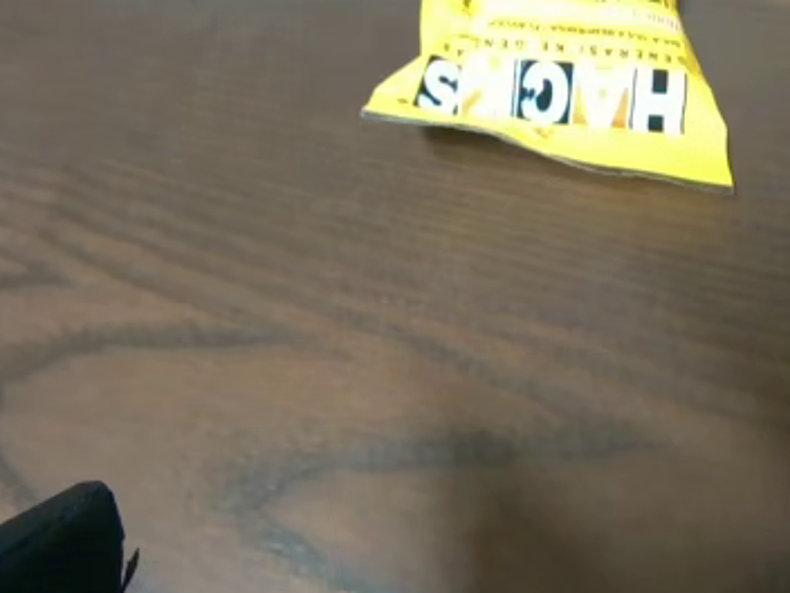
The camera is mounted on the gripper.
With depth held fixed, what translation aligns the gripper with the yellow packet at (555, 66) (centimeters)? 2.8 right, 3.5 up
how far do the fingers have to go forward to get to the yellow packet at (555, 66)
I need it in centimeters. 16.3
